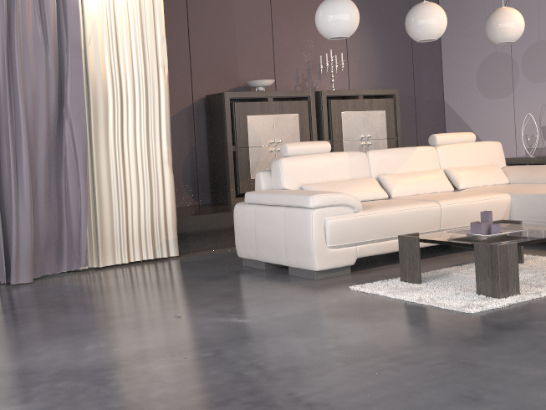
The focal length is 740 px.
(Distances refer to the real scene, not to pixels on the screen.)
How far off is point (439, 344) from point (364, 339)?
0.31 meters

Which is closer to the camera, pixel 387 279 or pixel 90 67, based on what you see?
pixel 387 279

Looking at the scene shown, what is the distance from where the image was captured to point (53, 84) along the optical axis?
5.13 metres

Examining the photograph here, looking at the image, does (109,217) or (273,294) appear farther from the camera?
(109,217)

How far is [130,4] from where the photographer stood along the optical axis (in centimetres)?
557

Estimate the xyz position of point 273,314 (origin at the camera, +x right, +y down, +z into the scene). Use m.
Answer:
(0.00, 0.55, 3.77)

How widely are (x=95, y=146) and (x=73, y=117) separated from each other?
325 millimetres

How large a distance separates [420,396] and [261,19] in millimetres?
5750

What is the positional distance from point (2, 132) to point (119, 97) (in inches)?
37.9

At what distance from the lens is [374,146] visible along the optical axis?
800cm

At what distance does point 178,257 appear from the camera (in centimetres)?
590

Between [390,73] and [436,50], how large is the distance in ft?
2.73

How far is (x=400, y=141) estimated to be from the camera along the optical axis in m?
8.24

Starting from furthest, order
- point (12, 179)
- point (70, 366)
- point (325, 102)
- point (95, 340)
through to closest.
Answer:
1. point (325, 102)
2. point (12, 179)
3. point (95, 340)
4. point (70, 366)

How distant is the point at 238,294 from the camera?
4.32 metres

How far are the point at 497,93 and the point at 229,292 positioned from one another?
5.29 meters

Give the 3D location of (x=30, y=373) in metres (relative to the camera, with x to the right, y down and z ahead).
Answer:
(-0.97, 0.67, 2.93)

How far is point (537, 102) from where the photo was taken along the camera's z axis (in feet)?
26.6

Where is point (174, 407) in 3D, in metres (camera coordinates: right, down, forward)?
(-0.33, 0.67, 2.48)

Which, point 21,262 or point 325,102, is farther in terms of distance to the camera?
point 325,102

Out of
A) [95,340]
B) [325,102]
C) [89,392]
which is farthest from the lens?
[325,102]

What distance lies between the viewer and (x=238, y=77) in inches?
295

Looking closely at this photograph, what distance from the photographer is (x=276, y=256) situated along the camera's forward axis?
4906 mm
